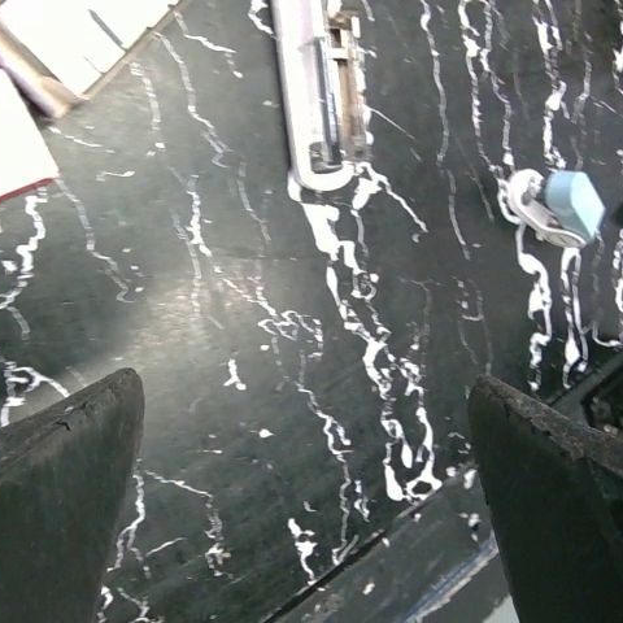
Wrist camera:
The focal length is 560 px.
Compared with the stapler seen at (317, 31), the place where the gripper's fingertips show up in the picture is lower.
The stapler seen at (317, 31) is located 16 centimeters from the end effector's fingertips.
